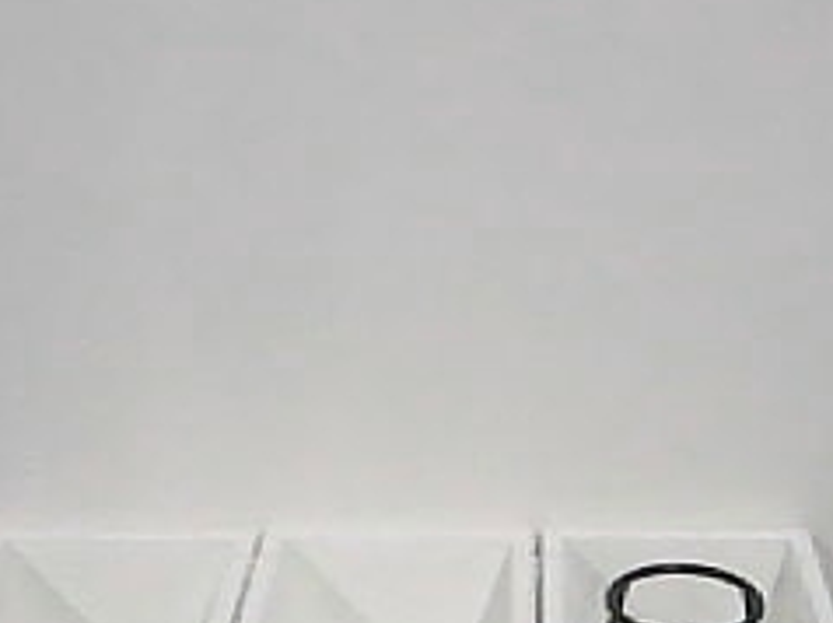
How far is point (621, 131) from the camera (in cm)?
89.4
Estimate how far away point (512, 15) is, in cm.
87.5
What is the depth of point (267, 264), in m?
0.923
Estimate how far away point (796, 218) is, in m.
0.917
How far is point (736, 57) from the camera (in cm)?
88.4
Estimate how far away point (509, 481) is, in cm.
97.8
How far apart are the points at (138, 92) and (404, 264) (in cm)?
16.2
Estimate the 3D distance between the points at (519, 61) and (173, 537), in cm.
32.9
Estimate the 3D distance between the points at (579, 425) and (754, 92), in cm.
20.2
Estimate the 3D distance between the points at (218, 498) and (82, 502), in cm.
7.7
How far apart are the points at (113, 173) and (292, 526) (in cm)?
21.7
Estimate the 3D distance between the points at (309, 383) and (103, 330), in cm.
11.5
